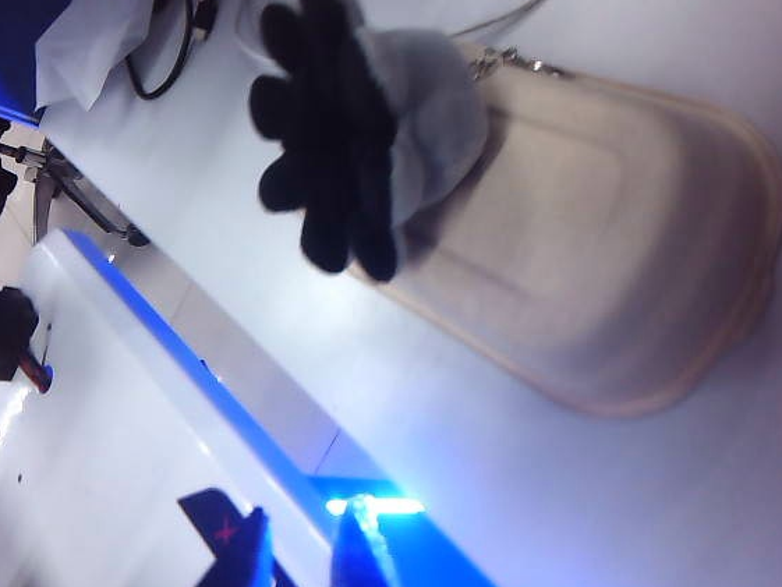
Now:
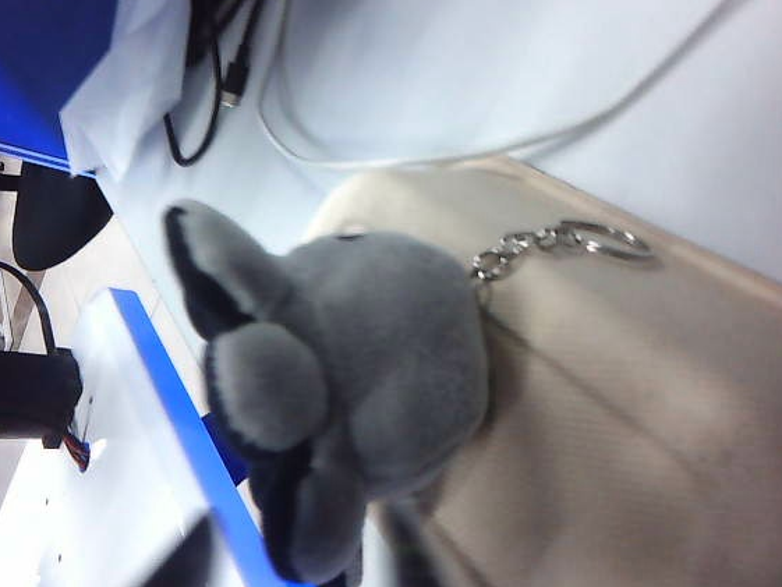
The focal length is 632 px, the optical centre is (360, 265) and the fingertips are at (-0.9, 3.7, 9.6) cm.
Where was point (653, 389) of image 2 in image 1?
[587, 112]
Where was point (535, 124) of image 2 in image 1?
[483, 13]
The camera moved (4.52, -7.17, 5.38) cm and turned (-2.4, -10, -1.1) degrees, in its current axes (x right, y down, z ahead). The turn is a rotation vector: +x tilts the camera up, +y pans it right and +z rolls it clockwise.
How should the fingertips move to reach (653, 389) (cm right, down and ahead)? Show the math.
Match in image 1: (587, 112)
Lens distortion: small
Without the rotation = (587, 112) rotated by (2.4, 10, 1.1) degrees = (729, 75)
Shift in y = 75 - 389 = -314 px
Pixels from centre = 75 - 265 = -190 px
Depth = (focal length * move down - pixels from centre * move ahead) / shift = (632 * (-7.17) - (-190) * 5.38) / (-314) = (-4531.44 - (-1022.2)) / (-314) = -3509.24 / (-314) = 11.2 cm
Right of the camera = (x - centre x) * depth / focal length = (653 - 360) * 11.2 / 632 = 5.2 cm
Down from the camera = (y - centre y) * depth / focal length = (389 - 265) * 11.2 / 632 = 2.2 cm
From the fingertips = (right, down, depth) - fingertips = (5.2, 2.2, 11.2) - (-0.9, 3.7, 9.6) = (6.1, -1.5, 1.6) cm
Would the fingertips close on that exact spot? no
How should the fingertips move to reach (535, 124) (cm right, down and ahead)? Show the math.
Match in image 1: (483, 13)
Lens distortion: small
Without the rotation = (483, 13) rotated by (2.4, 10, 1.1) degrees = (612, -29)
Shift in y = -29 - 124 = -153 px
Pixels from centre = -29 - 265 = -294 px
Depth = (focal length * move down - pixels from centre * move ahead) / shift = (632 * (-7.17) - (-294) * 5.38) / (-153) = (-4531.44 - (-1581.72)) / (-153) = -2949.72 / (-153) = 19.3 cm
Right of the camera = (x - centre x) * depth / focal length = (535 - 360) * 19.3 / 632 = 5.3 cm
Down from the camera = (y - centre y) * depth / focal length = (124 - 265) * 19.3 / 632 = -4.3 cm
From the fingertips = (right, down, depth) - fingertips = (5.3, -4.3, 19.3) - (-0.9, 3.7, 9.6) = (6.2, -8.0, 9.7) cm
Would the fingertips close on that exact spot? no
